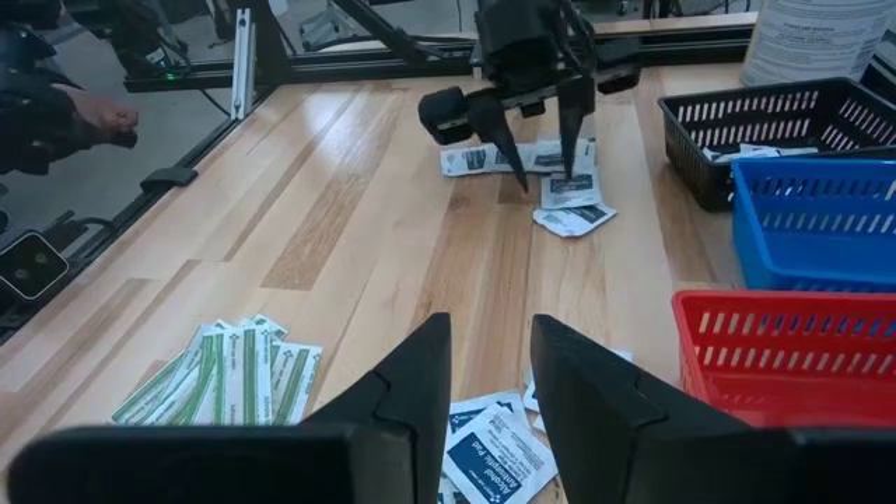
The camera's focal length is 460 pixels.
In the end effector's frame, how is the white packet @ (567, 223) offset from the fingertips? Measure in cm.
8.5 centimetres to the right, 5.1 centimetres down, 25.6 centimetres forward
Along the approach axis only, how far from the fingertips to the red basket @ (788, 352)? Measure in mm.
around 108 millimetres
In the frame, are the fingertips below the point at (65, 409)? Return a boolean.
false
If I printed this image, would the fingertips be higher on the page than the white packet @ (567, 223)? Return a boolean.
false
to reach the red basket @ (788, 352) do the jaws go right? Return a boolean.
true
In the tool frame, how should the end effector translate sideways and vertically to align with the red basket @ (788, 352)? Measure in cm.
16.8 centimetres to the right, 7.7 centimetres down
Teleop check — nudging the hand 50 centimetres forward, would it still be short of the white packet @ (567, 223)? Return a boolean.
false
